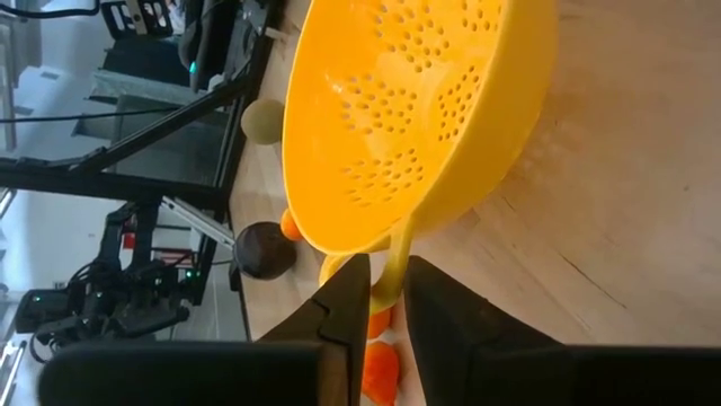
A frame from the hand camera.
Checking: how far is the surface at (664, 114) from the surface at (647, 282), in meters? Approx. 0.053m.
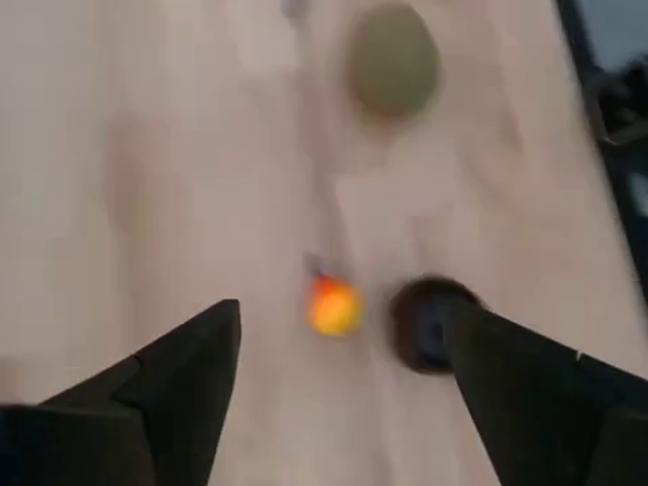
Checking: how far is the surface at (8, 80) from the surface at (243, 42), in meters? Approx. 0.156m.
